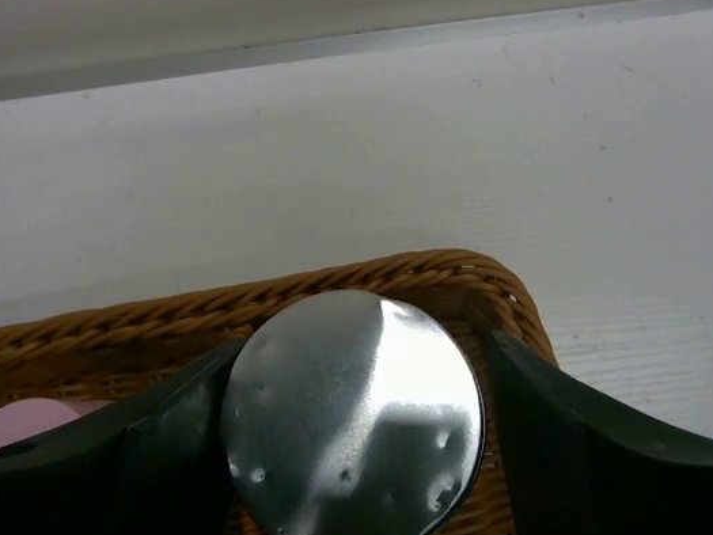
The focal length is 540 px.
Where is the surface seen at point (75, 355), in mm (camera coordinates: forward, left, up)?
(244, 126, -39)

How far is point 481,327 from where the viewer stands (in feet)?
0.80

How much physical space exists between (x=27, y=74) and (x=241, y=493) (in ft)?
1.28

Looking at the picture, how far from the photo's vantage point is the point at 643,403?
0.25 m

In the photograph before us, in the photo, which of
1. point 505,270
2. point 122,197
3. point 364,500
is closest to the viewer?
point 364,500

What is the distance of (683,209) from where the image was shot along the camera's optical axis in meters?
0.28

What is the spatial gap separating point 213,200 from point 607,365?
0.23 m

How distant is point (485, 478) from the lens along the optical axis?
7.9 cm

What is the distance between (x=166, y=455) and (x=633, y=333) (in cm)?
25.3

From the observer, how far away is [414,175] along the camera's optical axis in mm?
307

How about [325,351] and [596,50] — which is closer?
[325,351]

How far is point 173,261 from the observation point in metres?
0.31

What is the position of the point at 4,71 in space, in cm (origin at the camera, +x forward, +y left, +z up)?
(38.1, 24.1, 13.5)

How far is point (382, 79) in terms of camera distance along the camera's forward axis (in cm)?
33.1

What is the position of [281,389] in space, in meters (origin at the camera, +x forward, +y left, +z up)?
(0.105, 0.014, -0.024)

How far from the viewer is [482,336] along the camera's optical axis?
9.89 inches

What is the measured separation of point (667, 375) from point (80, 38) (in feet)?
1.36

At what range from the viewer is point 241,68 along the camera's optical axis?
13.94 inches

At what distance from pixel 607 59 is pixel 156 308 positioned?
0.954ft

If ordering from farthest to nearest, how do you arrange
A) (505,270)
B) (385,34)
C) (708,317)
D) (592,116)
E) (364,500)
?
(385,34), (592,116), (708,317), (505,270), (364,500)

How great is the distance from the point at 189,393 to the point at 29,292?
26.9 centimetres

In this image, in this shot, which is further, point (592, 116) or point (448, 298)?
point (592, 116)

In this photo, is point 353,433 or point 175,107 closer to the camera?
point 353,433
